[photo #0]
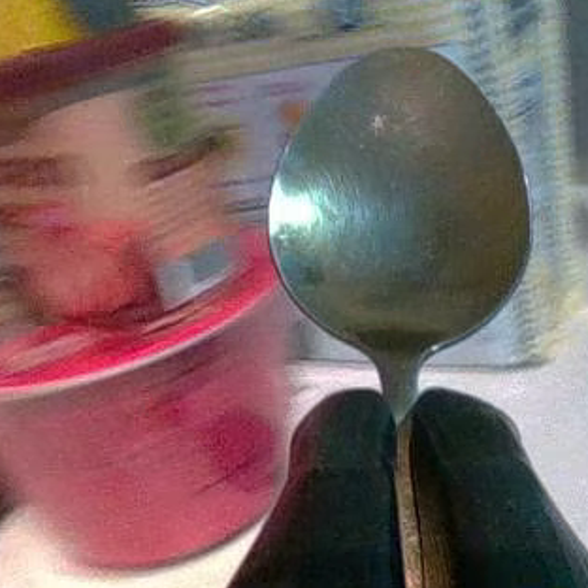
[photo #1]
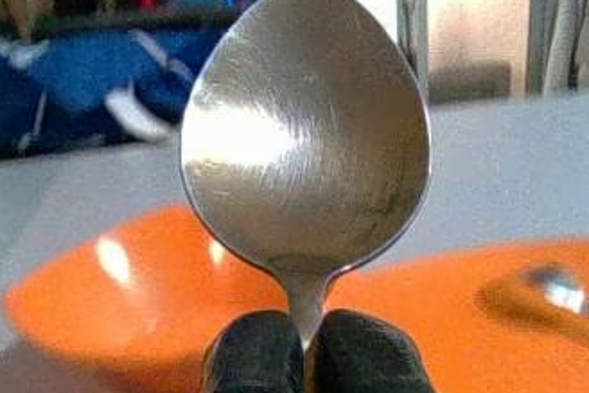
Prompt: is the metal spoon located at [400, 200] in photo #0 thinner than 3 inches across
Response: yes

